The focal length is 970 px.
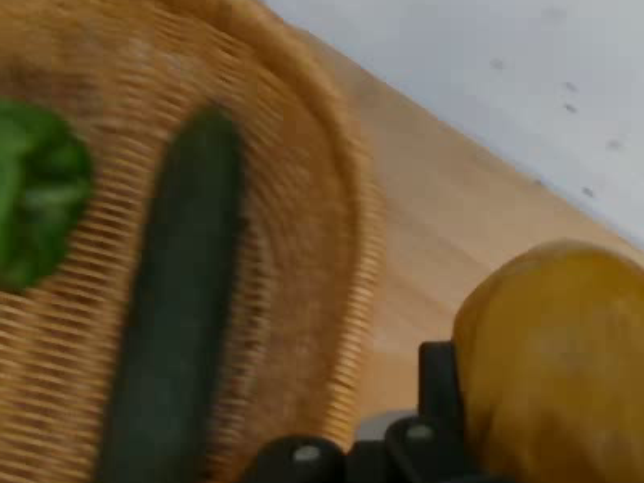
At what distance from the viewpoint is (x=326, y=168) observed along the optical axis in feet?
1.241

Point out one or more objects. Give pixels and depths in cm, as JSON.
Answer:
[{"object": "yellow-brown potato", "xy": [590, 392], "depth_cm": 14.6}]

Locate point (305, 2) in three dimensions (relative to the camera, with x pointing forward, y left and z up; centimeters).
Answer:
(48.1, 0.8, 11.8)

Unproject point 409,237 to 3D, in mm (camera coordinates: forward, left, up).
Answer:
(418, -38, 2)

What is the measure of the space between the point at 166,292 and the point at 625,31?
0.254 meters

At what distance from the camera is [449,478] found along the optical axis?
0.392ft

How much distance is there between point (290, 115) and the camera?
1.302ft

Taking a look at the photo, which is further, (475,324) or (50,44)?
(50,44)

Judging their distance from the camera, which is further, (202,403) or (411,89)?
(411,89)

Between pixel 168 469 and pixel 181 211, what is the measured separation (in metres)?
0.097

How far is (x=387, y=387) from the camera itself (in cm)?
39.3

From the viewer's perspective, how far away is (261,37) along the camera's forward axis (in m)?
0.392

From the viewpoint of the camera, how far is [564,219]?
41.4 cm

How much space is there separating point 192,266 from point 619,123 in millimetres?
209

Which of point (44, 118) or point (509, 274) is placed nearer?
point (509, 274)

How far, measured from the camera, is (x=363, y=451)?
0.145 metres

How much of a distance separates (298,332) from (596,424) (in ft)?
0.786

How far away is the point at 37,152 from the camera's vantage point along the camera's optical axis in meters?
0.369
